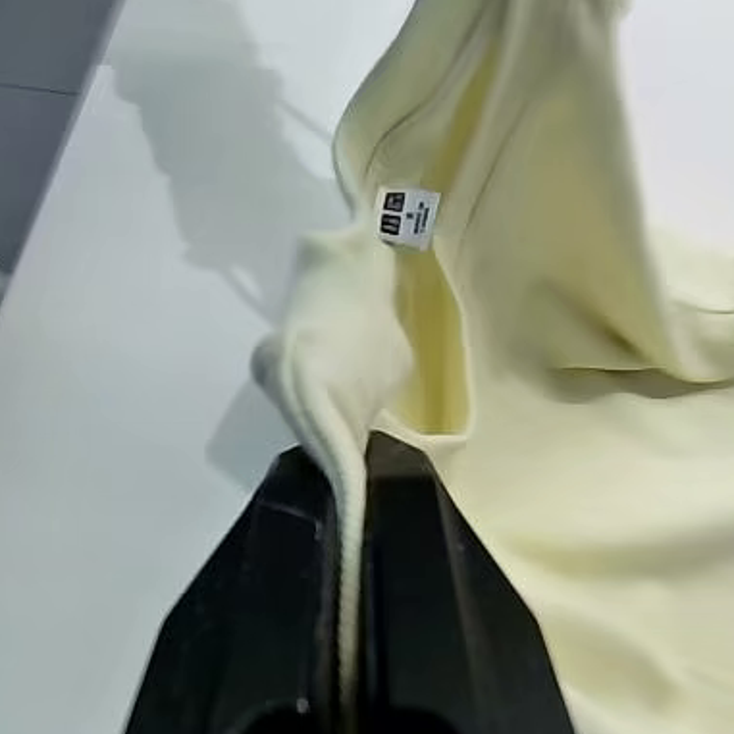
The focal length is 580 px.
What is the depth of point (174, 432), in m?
0.27
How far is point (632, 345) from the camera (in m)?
0.25
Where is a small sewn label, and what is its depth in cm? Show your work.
Location: (407, 212)
Endpoints: (400, 246), (411, 188)
Apparent size = √((411 − 400)² + (246 − 188)²) = 59 px
Physical size ≈ 1.5 cm
Distance = focal length × physical size ÷ apparent size = 580 × 1.5 ÷ 59 = 14.7 cm
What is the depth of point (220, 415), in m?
0.27
